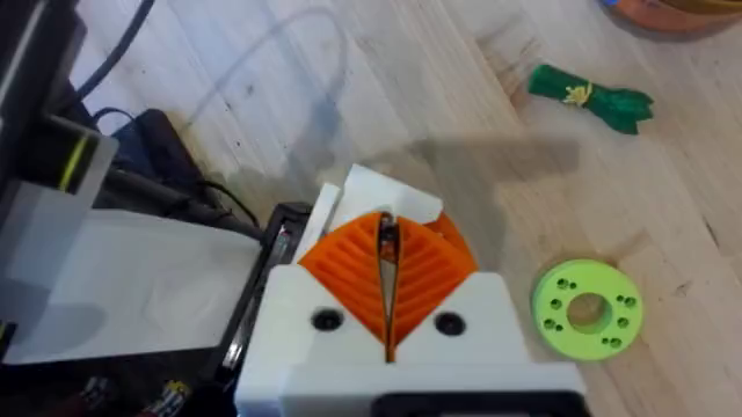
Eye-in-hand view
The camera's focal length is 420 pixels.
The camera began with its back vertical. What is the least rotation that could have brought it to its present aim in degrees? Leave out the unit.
79
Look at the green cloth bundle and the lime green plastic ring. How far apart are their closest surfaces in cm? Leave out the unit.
11.0
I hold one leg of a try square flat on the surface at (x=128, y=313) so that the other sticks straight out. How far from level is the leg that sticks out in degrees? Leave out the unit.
29
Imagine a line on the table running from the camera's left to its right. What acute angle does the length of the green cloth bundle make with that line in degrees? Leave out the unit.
16
